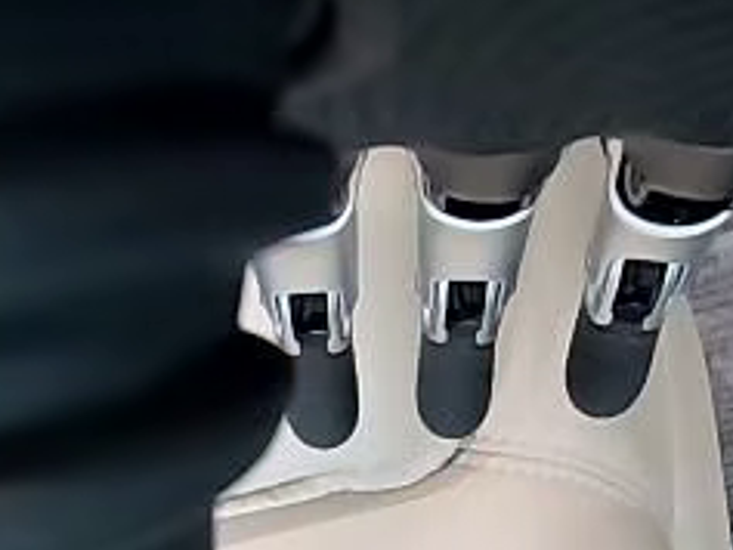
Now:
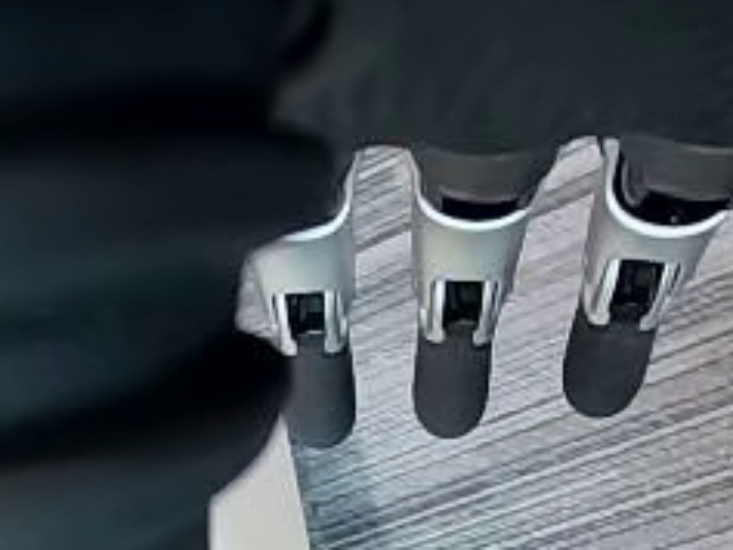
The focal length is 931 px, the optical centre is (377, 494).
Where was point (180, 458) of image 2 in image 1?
on the gripper
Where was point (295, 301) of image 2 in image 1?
on the gripper
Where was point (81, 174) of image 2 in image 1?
on the gripper
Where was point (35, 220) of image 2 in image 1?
on the gripper
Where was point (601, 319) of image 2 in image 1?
on the gripper
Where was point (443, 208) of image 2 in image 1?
on the gripper
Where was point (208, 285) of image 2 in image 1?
on the gripper
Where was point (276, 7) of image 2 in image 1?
on the gripper
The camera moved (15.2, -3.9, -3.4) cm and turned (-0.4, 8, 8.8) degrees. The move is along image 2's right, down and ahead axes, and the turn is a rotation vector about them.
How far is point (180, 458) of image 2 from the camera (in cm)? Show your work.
In image 1: it moves with the camera, so can't triangulate
Estimated depth ≈ 5.8 cm
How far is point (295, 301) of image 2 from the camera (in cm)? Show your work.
In image 1: it moves with the camera, so can't triangulate
Estimated depth ≈ 14.3 cm
